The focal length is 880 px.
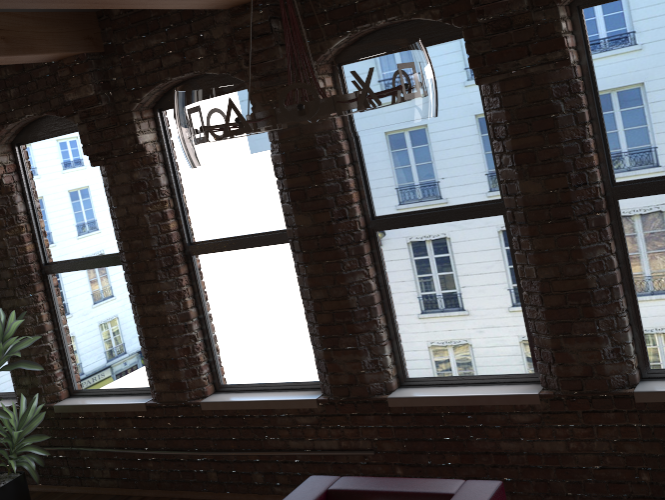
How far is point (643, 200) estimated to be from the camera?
4486 millimetres

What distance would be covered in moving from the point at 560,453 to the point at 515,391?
40 cm

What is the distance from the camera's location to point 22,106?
6382mm

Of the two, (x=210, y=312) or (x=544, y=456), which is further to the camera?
(x=210, y=312)

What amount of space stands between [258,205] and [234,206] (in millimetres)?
195

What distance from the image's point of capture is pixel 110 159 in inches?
240

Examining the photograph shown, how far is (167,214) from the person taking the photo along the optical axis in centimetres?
606

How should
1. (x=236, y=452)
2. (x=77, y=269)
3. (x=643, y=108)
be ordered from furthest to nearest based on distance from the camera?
(x=77, y=269)
(x=236, y=452)
(x=643, y=108)

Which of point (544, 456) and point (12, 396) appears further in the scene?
point (12, 396)

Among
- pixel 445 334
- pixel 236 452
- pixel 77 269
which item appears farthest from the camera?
pixel 77 269

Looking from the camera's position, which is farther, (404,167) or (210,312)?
(210,312)

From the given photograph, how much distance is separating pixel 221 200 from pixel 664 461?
10.3 feet

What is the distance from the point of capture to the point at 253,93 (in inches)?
91.7

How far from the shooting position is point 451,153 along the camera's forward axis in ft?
16.4

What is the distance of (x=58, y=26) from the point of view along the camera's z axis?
5547 millimetres

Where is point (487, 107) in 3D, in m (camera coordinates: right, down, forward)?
(0.84, -0.76, 4.69)

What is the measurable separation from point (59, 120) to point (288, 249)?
2.10 metres

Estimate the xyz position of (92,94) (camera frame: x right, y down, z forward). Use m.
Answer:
(-1.56, -1.01, 5.77)

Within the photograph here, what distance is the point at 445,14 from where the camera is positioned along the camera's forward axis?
4.57m

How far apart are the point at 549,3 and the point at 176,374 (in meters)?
3.57

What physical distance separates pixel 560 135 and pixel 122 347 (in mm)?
3756

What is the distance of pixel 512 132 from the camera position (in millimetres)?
4582

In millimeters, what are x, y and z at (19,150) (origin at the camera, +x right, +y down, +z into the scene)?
(-2387, -763, 6828)
